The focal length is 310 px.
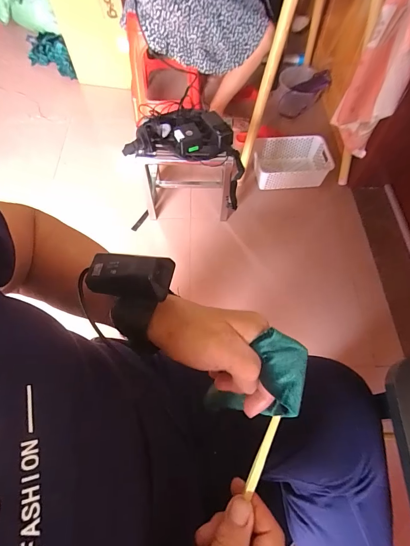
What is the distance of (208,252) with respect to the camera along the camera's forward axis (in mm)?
1305

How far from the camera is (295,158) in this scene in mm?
1364

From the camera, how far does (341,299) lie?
4.361 ft

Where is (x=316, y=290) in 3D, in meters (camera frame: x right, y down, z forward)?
(0.498, 0.076, 1.371)

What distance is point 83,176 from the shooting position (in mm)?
1803

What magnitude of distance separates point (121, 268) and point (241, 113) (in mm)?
1681

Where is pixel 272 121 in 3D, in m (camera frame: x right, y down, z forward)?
(0.342, -0.765, 1.548)

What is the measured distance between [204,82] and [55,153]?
2.922ft

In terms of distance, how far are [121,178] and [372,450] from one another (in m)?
1.749

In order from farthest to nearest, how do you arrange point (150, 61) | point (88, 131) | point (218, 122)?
point (88, 131) > point (150, 61) > point (218, 122)

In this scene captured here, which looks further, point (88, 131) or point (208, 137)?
point (88, 131)

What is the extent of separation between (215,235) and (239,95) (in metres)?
0.815

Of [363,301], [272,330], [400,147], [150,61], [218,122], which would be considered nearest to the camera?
[272,330]

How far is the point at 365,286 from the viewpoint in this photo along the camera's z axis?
1.287 meters

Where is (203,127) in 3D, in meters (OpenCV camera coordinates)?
(-0.003, -0.481, 1.010)

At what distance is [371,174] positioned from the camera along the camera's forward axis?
123.7 centimetres

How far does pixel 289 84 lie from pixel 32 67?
4.859 ft

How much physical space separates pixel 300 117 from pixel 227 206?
77.6 centimetres

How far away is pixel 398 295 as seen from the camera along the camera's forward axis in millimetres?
1323

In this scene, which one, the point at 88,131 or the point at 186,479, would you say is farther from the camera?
the point at 88,131

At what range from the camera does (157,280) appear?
216 millimetres

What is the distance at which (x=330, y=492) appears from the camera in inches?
13.27

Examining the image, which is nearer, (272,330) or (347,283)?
(272,330)
